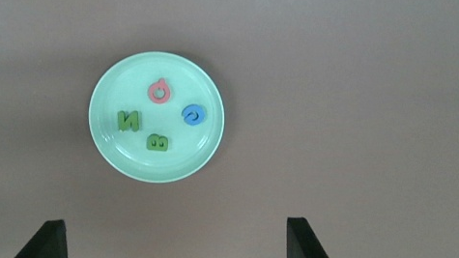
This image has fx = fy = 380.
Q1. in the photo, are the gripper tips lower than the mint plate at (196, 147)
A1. yes

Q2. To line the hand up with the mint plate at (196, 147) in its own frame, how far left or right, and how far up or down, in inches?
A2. right: 0.3 inches, down: 3.0 inches

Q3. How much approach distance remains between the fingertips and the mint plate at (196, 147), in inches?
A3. 15.8 inches

